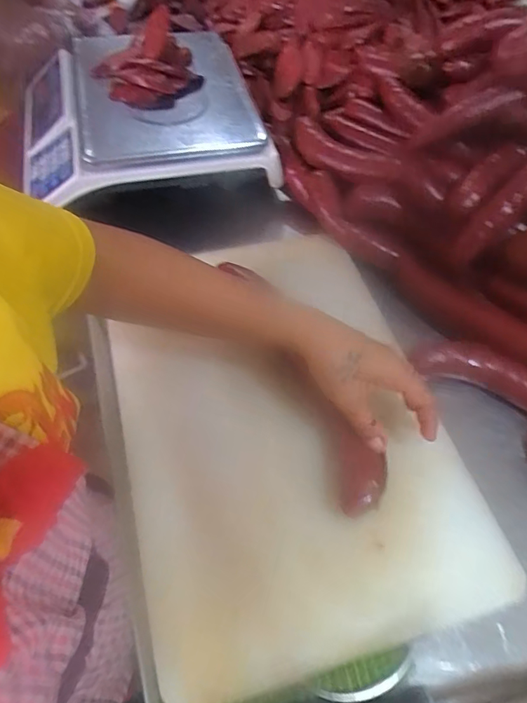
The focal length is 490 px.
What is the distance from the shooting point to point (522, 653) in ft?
1.258

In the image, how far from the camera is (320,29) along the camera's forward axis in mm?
762

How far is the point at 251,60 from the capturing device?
32.89 inches

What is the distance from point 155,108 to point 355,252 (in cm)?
32.7

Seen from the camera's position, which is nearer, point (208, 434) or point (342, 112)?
point (208, 434)

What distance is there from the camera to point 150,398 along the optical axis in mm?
486

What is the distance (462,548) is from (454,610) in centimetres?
4.8

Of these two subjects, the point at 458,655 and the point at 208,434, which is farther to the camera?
the point at 208,434

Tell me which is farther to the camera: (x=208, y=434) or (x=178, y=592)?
(x=208, y=434)

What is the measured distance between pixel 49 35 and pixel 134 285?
676mm

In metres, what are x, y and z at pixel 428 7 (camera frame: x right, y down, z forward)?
(0.308, -0.641, 0.905)

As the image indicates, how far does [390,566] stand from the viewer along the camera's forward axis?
1.281 ft

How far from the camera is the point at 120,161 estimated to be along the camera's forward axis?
1.924 ft

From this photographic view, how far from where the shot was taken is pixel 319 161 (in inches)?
24.93

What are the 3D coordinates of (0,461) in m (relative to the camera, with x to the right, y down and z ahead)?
(-0.125, 0.052, 0.231)

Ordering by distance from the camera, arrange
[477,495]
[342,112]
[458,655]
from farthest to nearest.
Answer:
[342,112] → [477,495] → [458,655]

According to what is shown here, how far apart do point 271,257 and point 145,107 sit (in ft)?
0.887

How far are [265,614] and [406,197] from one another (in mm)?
451

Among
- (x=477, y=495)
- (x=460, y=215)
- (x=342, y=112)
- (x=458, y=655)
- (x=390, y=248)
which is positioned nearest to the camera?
(x=458, y=655)

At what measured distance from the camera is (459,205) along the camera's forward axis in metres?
0.512

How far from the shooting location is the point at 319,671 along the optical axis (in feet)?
1.177

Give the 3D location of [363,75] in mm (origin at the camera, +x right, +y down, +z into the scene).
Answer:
(140, -386, 680)

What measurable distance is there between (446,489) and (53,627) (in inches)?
12.88
